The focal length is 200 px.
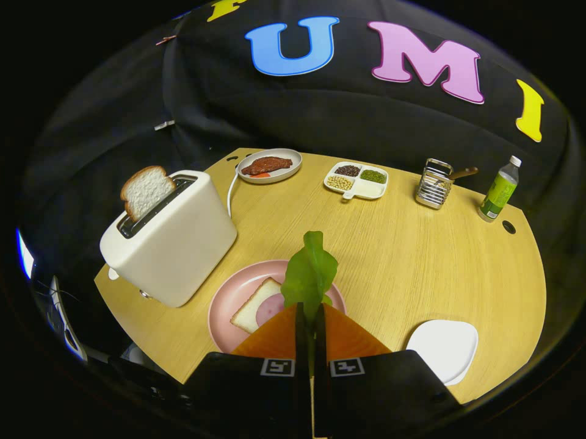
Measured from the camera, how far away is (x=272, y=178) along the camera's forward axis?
20.30 inches

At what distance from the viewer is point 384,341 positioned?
0.20m

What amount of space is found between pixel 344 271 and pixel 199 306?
24.9 centimetres

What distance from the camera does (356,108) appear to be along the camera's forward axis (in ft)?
1.64

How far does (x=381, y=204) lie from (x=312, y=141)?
38.1 centimetres

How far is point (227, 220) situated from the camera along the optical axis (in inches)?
13.51

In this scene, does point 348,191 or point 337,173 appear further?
point 337,173

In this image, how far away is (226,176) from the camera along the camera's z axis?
0.61 meters

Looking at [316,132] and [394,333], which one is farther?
[316,132]

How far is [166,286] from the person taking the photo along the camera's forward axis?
24.0 cm

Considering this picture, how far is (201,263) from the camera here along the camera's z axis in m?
0.30

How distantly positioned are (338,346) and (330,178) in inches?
18.55

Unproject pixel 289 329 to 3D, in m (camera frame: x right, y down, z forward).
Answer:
(-0.004, 0.073, 0.100)

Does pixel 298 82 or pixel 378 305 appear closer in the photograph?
pixel 378 305

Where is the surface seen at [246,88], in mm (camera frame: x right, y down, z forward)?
(-186, -551, 566)

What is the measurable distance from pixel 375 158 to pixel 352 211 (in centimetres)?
31.4

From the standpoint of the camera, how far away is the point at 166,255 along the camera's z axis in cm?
23.4
